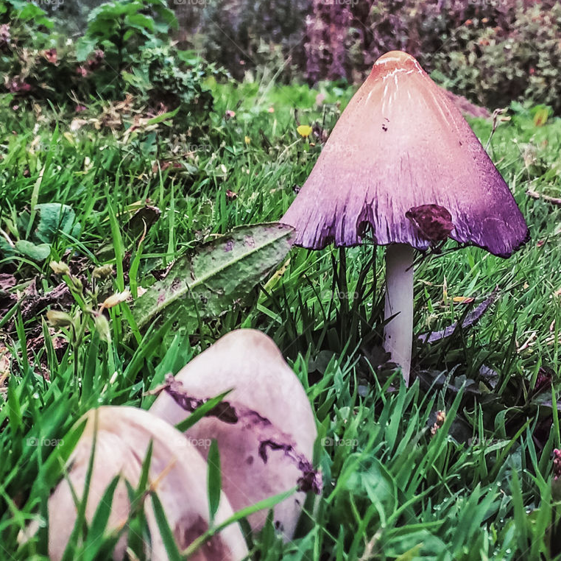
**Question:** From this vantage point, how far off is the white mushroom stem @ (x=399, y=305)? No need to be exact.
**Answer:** about 10 in

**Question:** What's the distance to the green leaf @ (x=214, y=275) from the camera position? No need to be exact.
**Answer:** about 11 in

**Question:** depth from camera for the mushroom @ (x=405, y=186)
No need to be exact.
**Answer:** about 9 in

